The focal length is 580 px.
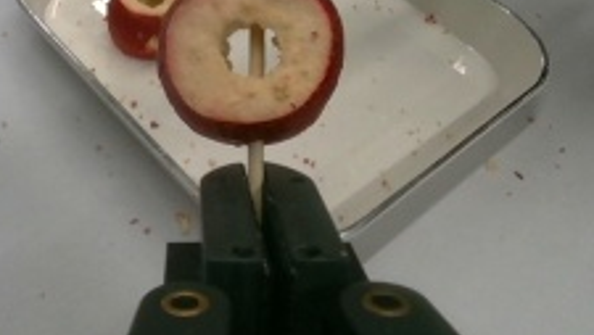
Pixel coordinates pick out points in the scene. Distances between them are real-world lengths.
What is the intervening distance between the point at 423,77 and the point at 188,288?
0.169 m

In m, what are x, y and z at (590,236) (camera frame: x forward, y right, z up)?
(0.199, 0.091, -0.022)

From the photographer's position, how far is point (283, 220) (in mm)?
85

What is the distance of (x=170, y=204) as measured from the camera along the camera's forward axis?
6.48 inches

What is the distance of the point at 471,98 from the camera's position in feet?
0.728

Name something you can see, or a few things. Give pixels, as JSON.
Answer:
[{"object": "threaded ring", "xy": [249, 51]}]

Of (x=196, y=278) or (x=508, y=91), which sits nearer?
(x=196, y=278)

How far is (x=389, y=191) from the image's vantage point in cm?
18.5

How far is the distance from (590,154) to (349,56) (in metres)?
0.091

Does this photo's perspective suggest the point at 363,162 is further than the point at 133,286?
Yes

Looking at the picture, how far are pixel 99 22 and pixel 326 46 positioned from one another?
142 millimetres

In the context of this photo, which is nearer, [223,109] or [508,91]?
[223,109]

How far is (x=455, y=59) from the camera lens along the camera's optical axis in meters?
0.234

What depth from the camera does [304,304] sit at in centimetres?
7.5

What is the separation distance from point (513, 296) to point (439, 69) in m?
0.090

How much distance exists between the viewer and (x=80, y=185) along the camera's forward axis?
0.160 m

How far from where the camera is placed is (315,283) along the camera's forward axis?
2.98 inches

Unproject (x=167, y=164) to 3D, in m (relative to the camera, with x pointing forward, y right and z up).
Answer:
(0.151, -0.035, 0.001)
